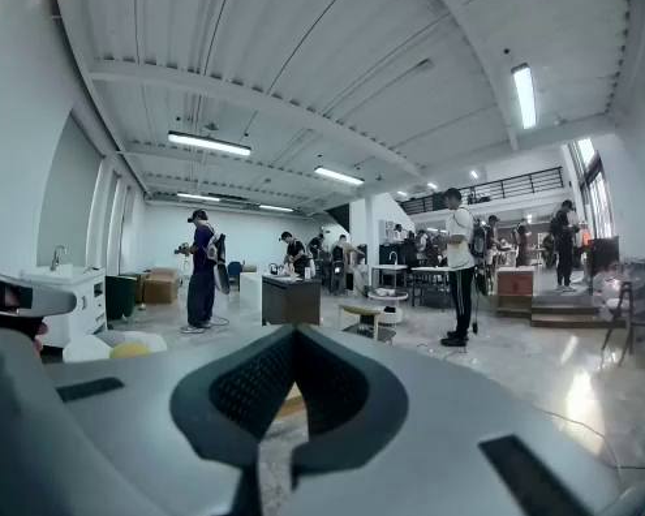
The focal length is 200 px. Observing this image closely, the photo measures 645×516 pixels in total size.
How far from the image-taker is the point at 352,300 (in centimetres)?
463.1

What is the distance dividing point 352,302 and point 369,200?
2.604 meters

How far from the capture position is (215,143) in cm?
209.8

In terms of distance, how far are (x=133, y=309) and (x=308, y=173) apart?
4.373 m

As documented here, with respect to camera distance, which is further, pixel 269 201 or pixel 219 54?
pixel 269 201

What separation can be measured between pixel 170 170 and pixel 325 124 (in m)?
3.663

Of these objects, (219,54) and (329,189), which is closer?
(219,54)

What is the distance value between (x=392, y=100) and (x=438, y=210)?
13.269 ft

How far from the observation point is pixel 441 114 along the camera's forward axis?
6.640 ft

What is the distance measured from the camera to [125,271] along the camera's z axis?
10.887ft

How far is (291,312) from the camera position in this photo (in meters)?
2.218

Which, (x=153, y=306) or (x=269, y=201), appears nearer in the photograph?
(x=153, y=306)

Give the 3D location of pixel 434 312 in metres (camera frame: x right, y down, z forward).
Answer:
(2.052, 1.027, 3.405)

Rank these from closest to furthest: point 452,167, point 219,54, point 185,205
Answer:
1. point 219,54
2. point 452,167
3. point 185,205

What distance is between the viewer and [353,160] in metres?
3.527

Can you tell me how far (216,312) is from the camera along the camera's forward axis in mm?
3189

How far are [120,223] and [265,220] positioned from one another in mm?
3581

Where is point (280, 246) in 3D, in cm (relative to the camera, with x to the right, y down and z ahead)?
(-119.2, -30.5, 551.6)

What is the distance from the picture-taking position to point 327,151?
3157mm

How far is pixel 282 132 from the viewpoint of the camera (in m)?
2.488

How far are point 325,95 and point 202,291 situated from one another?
2.897 m

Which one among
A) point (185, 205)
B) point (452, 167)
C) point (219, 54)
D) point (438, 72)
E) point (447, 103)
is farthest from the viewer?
point (185, 205)

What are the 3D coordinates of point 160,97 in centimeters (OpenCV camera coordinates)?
(-189.3, -185.2, 136.8)
